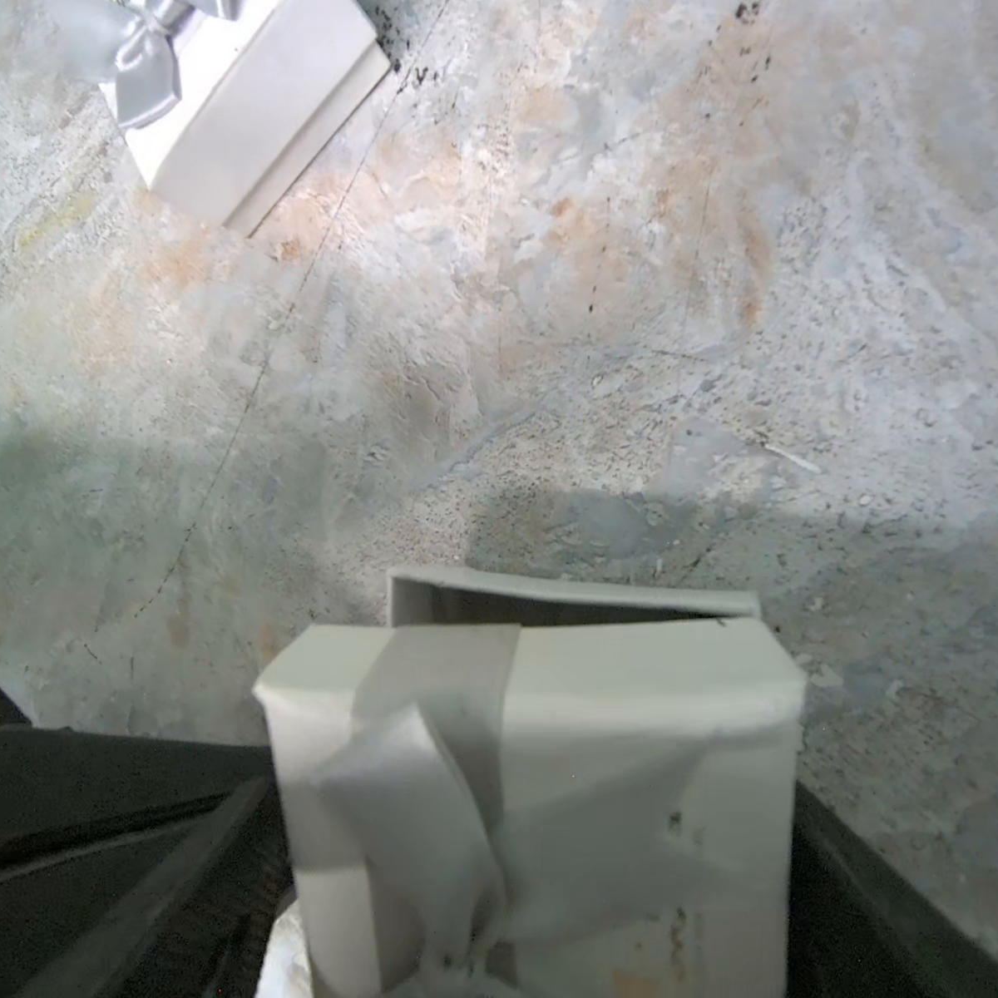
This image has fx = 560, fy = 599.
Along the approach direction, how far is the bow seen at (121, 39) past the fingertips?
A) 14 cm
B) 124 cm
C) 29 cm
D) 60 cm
A
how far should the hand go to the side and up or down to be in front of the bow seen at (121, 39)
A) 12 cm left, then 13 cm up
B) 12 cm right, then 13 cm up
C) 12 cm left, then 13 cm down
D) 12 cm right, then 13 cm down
A
